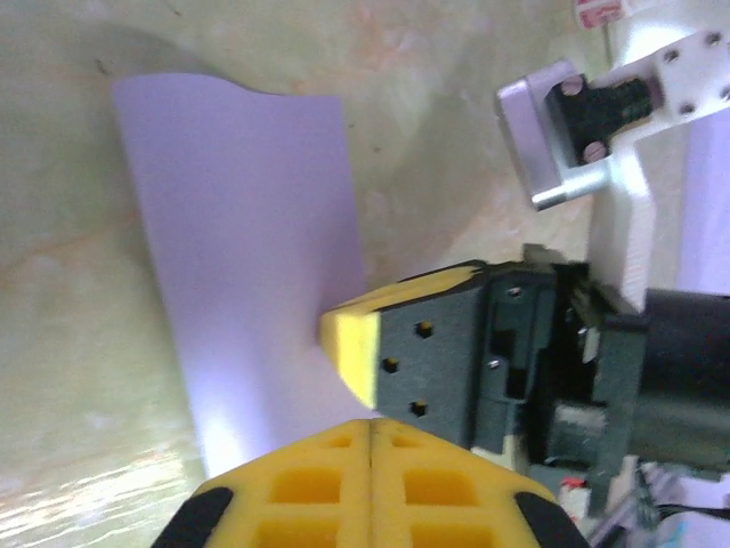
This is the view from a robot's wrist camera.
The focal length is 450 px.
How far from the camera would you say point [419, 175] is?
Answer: 217 millimeters
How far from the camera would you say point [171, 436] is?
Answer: 145 millimeters
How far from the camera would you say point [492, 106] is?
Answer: 255 millimeters
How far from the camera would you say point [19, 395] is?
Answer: 117 millimeters
